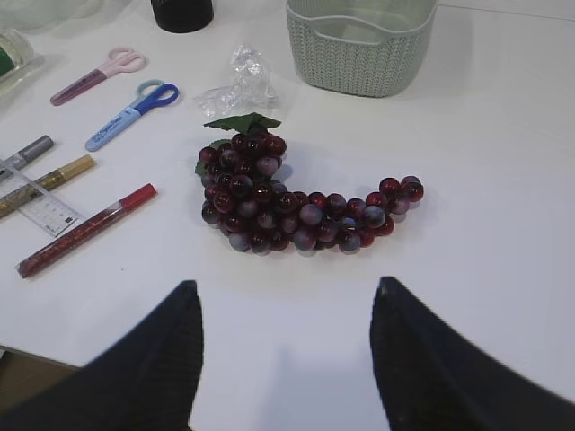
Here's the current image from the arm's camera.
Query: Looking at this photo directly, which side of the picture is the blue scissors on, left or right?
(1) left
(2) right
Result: (1)
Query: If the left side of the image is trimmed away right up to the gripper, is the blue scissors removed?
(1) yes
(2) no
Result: (1)
